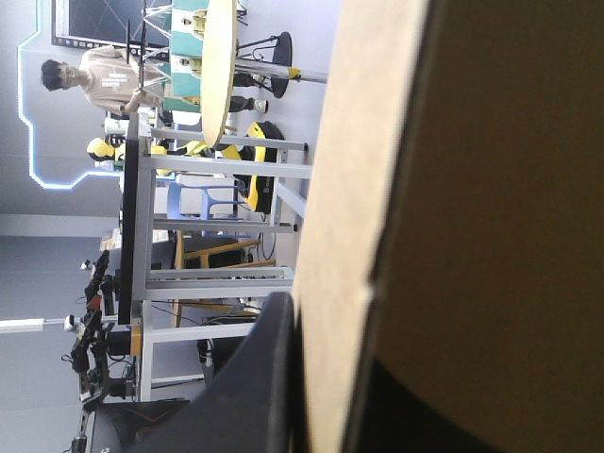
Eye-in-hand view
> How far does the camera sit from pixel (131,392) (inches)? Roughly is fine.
84 in.
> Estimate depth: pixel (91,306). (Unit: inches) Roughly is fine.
Pixel (91,306) sits about 77 in away.
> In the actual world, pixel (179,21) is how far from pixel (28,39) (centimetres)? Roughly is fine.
My estimate is 309 cm.
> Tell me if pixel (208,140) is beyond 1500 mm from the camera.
Yes
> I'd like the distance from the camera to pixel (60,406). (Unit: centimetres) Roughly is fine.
It's 298 cm away.
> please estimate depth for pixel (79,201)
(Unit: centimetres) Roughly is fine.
Roughly 555 cm.
